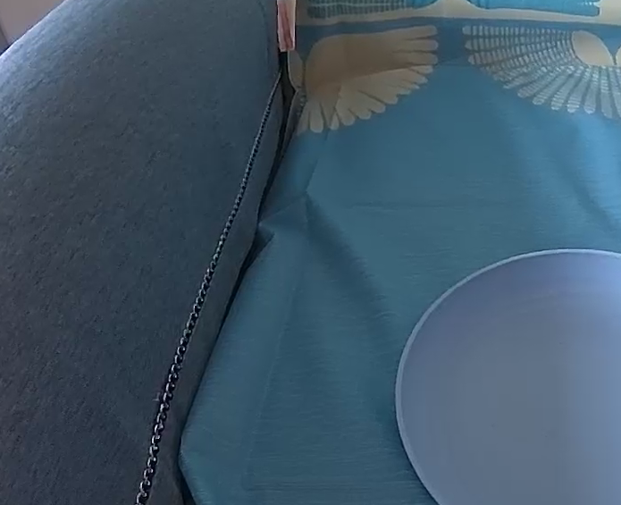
The depth of the surface at (30, 81) is 36 cm.
From the surface at (326, 427) to the surface at (174, 177) it is 16 cm.
The estimated depth of the surface at (457, 476) from the camera is 28 cm.
Of the surface at (600, 449) and the surface at (390, 374), the one with the larger depth is the surface at (390, 374).
